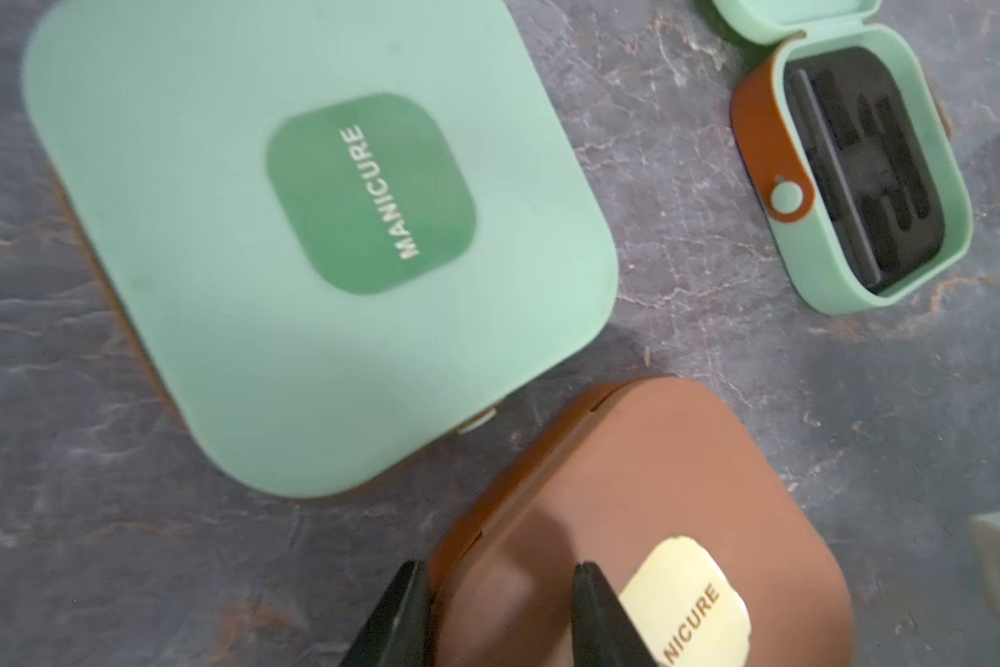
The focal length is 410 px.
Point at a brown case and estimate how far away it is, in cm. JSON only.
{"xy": [645, 467], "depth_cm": 10.7}
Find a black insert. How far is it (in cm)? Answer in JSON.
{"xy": [849, 115], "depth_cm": 18.8}
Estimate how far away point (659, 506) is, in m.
0.11
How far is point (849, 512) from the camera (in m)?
0.17
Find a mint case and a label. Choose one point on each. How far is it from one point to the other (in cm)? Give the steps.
Mint case: pixel (347, 235), depth ≈ 8.9 cm
Label: pixel (364, 174), depth ≈ 9.2 cm
Gap in the image plane ≈ 1.4 cm
Depth gap = 9.2 - 8.9 = 0.3 cm
Straight-line distance = √(gap in the image plane² + depth gap²) = √(1.4² + 0.3²) = 1.4 cm
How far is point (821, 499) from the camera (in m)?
0.17
